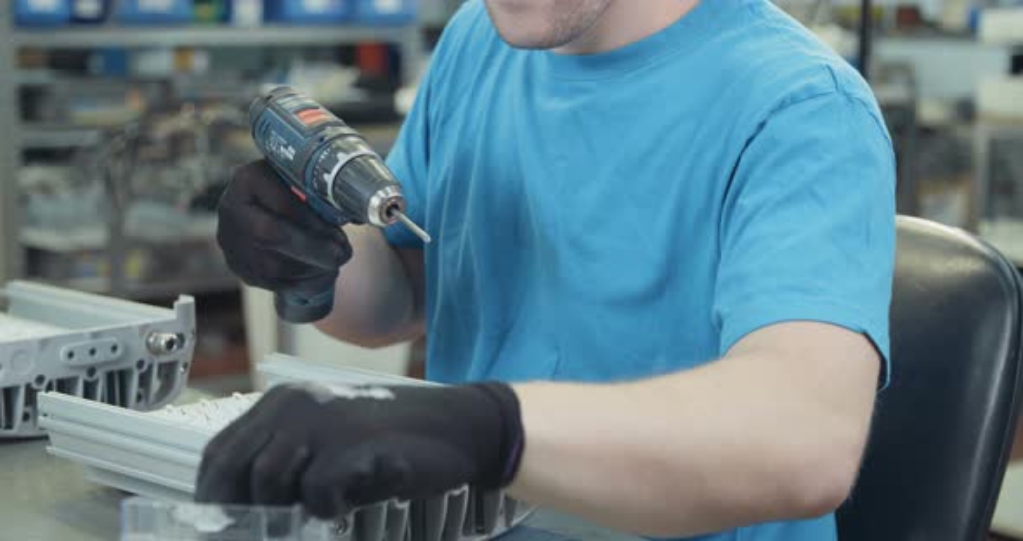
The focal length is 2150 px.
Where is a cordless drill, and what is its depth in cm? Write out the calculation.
Position in the image: (325, 179)
Edge pixels: (299, 92), (332, 309)
Span in pixels = √((332 - 299)² + (309 - 92)²) = 219 px
True span ≈ 16.1 cm
Distance from the camera = focal length · true span / span in pixels = 2150 · 16.1 / 219 = 158.1 cm
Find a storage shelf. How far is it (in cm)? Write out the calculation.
Position in the image: (200, 35)
Edge pixels: (13, 39), (404, 35)
Span in pixels = √((404 - 13)² + (39 - 35)²) = 391 px
True span ≈ 88.1 cm
Distance from the camera = focal length · true span / span in pixels = 2150 · 88.1 / 391 = 484.4 cm
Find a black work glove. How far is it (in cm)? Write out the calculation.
Position in the image: (363, 446)
Edge pixels: (200, 467), (522, 432)
Span in pixels = √((522 - 200)² + (467 - 432)²) = 324 px
True span ≈ 18.5 cm
Distance from the camera = focal length · true span / span in pixels = 2150 · 18.5 / 324 = 122.8 cm
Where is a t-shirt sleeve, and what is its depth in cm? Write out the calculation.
Position in the image: (812, 224)
Edge pixels: (794, 318), (833, 92)
Span in pixels = √((833 - 794)² + (318 - 92)²) = 229 px
True span ≈ 16.0 cm
Distance from the camera = focal length · true span / span in pixels = 2150 · 16.0 / 229 = 150.2 cm
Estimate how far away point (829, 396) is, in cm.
139.3
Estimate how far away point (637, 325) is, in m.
1.674
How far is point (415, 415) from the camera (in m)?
1.235
